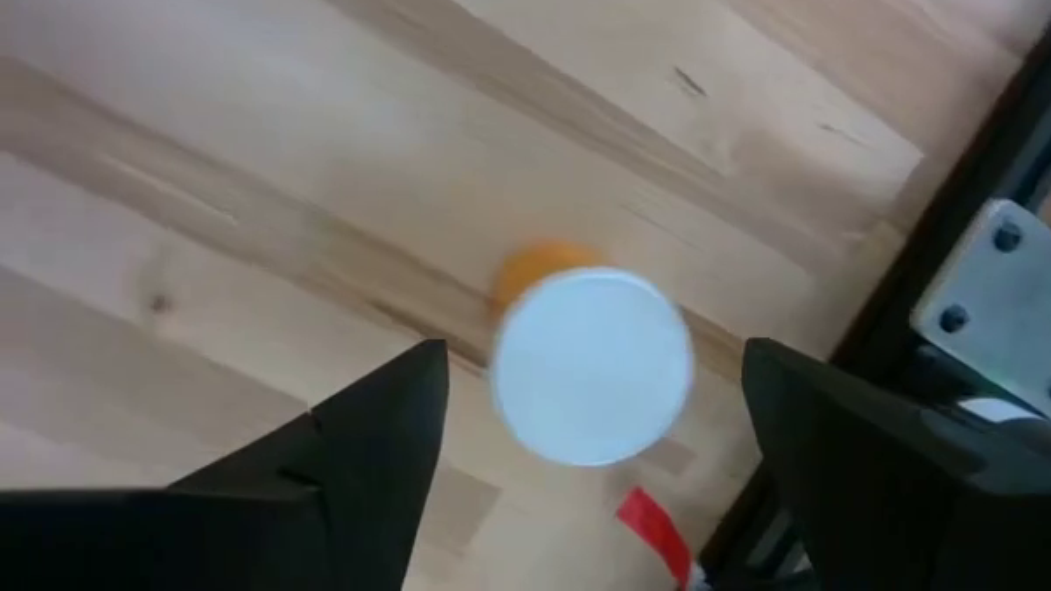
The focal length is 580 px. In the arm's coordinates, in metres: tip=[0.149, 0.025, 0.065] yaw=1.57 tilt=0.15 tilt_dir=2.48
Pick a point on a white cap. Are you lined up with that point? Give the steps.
White cap: at (591, 354)
Spot straight below the gripper: (595, 350)
Offset right in the picture ≈ -0.001 m
Offset up in the picture ≈ -0.001 m
Picture right, in the arm's axes = (cos(yaw), sin(yaw)) = (cos(1.57), sin(1.57)) = (0.001, 1.000)
Picture up, in the arm's axes = (-sin(yaw), cos(yaw)) = (-1.000, 0.001)
Move = offset right × picture right + offset up × picture up = -0.001 × (0.001, 1.000) + (-0.001) × (-1.000, 0.001) = (0.001, -0.001) m
Target = tip + move = (0.149, 0.025) + (0.001, -0.001) = (0.150, 0.024) m
Length of the move = √(0.001² + (-0.001)²) = 0.001 m
Lined up (within 0.02 m)? 0.001 < 0.02, so yes
